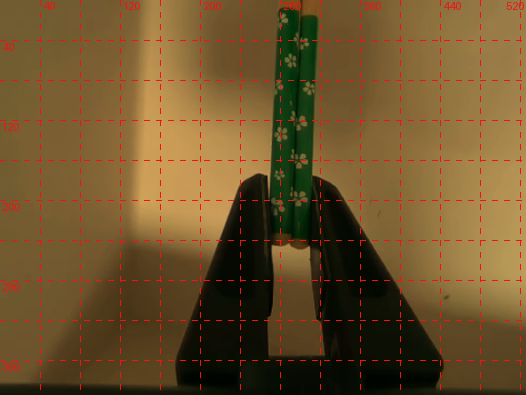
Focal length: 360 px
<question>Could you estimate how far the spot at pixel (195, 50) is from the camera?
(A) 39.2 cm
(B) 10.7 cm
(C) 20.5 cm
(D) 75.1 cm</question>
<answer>C</answer>
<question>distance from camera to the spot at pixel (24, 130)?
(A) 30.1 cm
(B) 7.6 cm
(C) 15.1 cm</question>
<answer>C</answer>
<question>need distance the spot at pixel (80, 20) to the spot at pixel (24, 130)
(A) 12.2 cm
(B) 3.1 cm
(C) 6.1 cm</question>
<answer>C</answer>
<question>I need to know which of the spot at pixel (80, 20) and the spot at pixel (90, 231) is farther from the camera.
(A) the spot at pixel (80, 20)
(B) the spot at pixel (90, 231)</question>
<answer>B</answer>
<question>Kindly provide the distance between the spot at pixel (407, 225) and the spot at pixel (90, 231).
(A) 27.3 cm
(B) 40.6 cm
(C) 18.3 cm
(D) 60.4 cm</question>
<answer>C</answer>
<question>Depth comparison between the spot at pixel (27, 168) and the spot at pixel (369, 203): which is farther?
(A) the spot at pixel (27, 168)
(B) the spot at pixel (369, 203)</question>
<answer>B</answer>
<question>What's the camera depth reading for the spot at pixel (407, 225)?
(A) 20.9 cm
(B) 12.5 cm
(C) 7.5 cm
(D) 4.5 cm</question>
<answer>A</answer>
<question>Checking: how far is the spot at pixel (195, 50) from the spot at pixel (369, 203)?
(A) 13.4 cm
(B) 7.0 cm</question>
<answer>A</answer>
